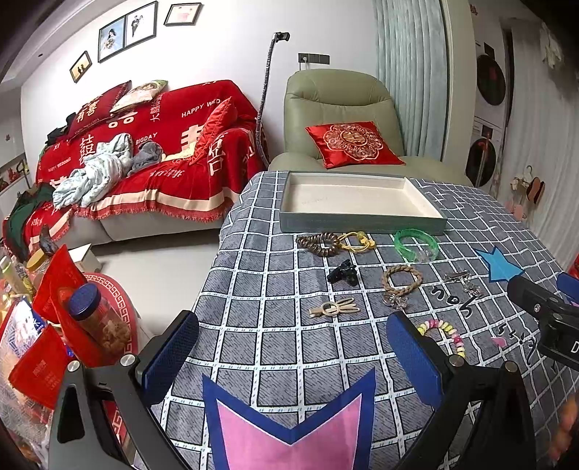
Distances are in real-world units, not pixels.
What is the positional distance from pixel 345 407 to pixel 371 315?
0.10 metres

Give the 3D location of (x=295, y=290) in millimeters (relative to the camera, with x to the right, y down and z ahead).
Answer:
(7, 65, 258)

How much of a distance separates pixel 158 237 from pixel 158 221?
1.229 ft

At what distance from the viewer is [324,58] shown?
1.41m

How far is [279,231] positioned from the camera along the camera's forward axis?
14.47 inches

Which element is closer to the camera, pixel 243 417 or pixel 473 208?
pixel 243 417

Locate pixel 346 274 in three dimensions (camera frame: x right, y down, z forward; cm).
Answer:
(6.8, 4.7, 25.7)

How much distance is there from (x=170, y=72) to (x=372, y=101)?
1615 millimetres

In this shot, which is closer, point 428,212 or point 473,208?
point 428,212

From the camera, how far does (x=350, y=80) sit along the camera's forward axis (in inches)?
46.57

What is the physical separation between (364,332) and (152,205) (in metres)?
1.11

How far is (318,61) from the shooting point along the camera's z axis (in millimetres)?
1430

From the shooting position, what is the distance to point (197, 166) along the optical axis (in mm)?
1011

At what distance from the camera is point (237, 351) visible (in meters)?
0.19

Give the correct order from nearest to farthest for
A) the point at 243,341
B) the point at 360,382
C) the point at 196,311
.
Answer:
1. the point at 360,382
2. the point at 243,341
3. the point at 196,311

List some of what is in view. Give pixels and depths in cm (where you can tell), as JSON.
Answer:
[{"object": "checked tablecloth", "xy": [253, 275], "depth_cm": 28.1}, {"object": "pastel bead bracelet", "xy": [444, 332]}, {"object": "beige rabbit-shaped clip", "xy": [335, 308], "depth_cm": 22.7}, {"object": "braided bracelet", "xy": [402, 278]}, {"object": "green bangle", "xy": [417, 245]}, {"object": "empty tray", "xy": [362, 221], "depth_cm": 33.5}]

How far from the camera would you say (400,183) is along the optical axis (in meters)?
0.50

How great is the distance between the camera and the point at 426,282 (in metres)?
0.25
